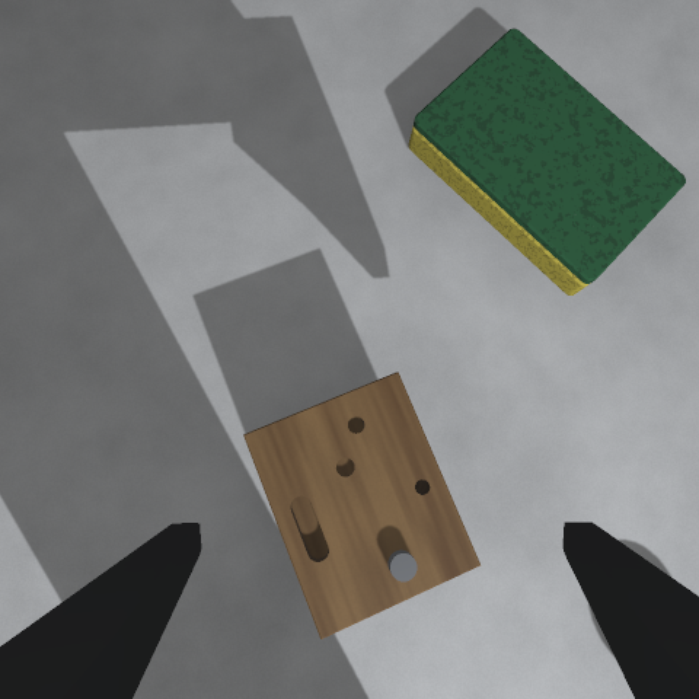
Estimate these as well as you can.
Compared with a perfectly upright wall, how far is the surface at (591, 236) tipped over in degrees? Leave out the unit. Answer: 90
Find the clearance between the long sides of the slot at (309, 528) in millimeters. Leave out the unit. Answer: 7
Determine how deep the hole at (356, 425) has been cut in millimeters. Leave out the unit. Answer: 6
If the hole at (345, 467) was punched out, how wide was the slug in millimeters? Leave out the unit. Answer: 6
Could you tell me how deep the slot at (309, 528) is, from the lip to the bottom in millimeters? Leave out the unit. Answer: 8
